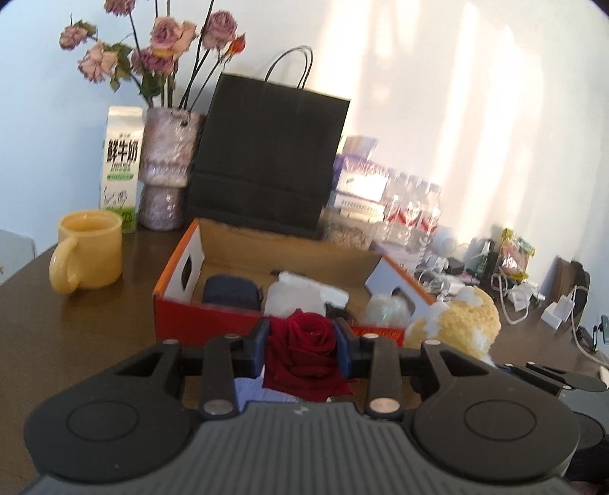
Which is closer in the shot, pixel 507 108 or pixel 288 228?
pixel 288 228

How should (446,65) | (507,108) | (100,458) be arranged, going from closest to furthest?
(100,458), (446,65), (507,108)

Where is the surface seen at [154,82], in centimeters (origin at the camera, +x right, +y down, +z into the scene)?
(-27.6, -32.0, 40.7)

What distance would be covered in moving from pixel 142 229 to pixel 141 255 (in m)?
0.116

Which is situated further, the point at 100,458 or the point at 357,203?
the point at 357,203

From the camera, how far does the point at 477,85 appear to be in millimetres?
577

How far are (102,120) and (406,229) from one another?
0.795 metres

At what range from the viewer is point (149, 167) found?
45.9 centimetres

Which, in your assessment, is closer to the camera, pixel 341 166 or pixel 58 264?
pixel 58 264

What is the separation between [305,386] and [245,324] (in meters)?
0.122

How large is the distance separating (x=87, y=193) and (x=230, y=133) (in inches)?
16.92

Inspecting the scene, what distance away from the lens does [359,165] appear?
1.634 ft

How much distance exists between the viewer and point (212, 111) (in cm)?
45.6

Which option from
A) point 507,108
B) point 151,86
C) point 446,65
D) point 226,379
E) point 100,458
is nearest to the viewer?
point 100,458

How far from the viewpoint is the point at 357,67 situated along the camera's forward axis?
0.544 m

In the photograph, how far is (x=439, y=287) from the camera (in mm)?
592

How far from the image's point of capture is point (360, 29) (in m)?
0.504

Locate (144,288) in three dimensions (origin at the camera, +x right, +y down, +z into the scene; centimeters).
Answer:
(-20.9, 4.6, 33.3)

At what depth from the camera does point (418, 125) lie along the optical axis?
0.610m

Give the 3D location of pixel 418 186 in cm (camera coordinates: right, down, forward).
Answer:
(28.8, -16.8, 64.8)

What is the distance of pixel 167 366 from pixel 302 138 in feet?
1.592

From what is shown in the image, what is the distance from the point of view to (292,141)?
492mm
